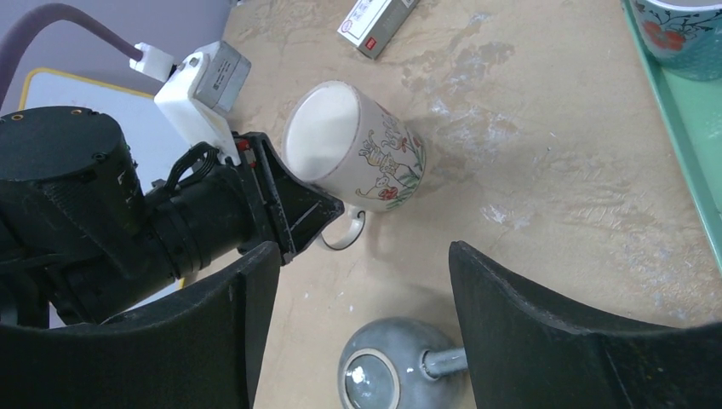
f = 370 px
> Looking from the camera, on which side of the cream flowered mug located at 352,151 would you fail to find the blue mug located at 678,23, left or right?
Left.
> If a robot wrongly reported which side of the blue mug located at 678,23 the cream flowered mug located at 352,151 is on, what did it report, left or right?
Right.
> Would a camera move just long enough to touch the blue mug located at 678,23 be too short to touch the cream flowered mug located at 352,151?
Yes.
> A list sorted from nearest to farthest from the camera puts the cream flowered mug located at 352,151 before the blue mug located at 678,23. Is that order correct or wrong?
Wrong.
